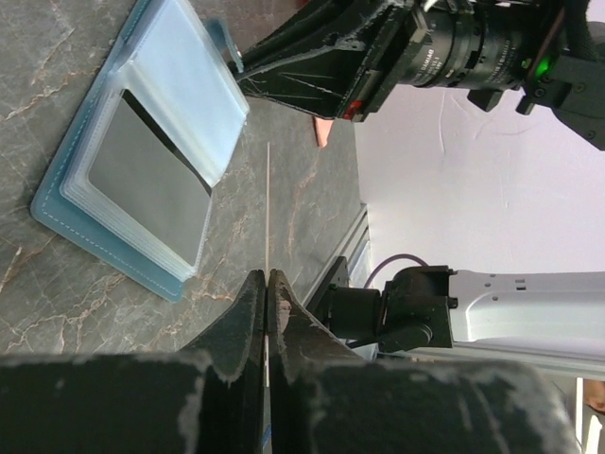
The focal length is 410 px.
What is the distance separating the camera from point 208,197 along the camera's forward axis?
0.245 m

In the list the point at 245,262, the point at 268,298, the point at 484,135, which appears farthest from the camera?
the point at 484,135

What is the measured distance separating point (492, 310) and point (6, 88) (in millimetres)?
417

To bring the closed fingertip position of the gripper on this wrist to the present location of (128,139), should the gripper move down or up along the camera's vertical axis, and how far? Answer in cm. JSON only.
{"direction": "up", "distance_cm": 5.9}

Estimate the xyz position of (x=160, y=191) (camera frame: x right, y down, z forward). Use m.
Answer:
(-0.072, -0.018, 0.202)

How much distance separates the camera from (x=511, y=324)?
409mm

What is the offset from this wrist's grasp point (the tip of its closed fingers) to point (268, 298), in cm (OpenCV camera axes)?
(0.4, 0.1, -3.4)

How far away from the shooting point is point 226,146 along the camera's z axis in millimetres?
264

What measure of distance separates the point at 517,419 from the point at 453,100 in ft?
2.289

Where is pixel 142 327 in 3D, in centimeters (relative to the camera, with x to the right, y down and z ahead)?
(-8.5, 5.4, 21.1)

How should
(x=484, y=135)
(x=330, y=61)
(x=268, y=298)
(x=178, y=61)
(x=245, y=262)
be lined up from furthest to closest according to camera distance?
(x=484, y=135) > (x=245, y=262) > (x=330, y=61) > (x=178, y=61) > (x=268, y=298)

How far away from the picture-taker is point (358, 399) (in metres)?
0.032

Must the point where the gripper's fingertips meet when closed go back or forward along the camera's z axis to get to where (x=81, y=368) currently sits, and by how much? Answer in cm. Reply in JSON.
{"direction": "back", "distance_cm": 11.7}

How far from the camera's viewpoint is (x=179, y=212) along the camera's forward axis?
8.53 inches

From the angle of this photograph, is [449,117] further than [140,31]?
Yes

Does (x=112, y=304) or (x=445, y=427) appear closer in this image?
(x=445, y=427)

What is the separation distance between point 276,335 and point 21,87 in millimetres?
141

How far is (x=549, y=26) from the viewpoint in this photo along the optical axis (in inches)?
10.80

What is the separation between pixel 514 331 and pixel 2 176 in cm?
43.2

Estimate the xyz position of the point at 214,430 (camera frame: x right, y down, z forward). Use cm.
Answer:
(-0.9, 2.1, 4.1)

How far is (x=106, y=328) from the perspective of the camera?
187 millimetres

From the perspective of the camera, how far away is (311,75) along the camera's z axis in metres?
0.273

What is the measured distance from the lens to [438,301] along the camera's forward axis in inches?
16.75

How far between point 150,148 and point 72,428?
0.186m

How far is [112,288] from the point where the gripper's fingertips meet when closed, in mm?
91

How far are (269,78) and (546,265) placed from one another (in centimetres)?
63.3

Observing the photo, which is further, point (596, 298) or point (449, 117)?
point (449, 117)
